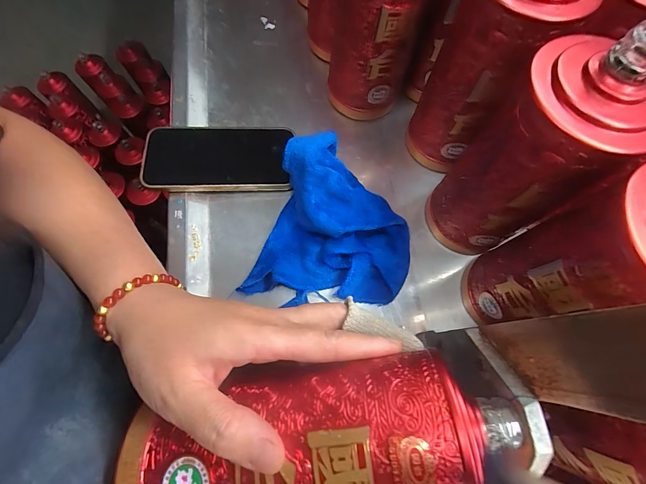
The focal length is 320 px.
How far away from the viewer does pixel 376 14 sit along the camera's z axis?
10.75 inches

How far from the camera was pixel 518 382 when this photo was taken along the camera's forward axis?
175mm

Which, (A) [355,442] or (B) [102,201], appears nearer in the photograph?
(A) [355,442]

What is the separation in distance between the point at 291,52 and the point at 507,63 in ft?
0.92

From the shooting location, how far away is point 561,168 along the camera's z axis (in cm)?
19.1

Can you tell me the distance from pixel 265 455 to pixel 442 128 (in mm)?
303

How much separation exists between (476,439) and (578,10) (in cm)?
27.5

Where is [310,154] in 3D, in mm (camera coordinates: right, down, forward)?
(-11, -78, 284)

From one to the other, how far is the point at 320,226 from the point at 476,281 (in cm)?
15.2

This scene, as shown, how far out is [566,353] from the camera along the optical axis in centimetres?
14.6

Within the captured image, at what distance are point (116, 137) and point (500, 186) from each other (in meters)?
0.93

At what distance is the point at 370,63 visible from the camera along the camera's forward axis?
31.5 centimetres

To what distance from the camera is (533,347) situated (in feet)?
0.54

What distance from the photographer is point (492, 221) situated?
0.858ft

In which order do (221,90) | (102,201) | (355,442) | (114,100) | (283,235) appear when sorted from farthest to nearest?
(114,100) → (221,90) → (283,235) → (102,201) → (355,442)

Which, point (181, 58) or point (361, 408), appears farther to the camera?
point (181, 58)

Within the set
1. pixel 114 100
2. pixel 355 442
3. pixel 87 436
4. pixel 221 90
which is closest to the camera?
pixel 355 442

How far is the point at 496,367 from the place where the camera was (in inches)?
7.30

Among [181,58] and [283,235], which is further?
[181,58]

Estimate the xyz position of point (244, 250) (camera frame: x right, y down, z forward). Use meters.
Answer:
(-0.079, 0.009, 0.320)

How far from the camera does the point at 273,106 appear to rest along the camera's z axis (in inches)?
15.00

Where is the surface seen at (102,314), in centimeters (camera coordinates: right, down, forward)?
(-12.7, 4.2, 18.4)

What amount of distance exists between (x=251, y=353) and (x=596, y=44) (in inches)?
10.45
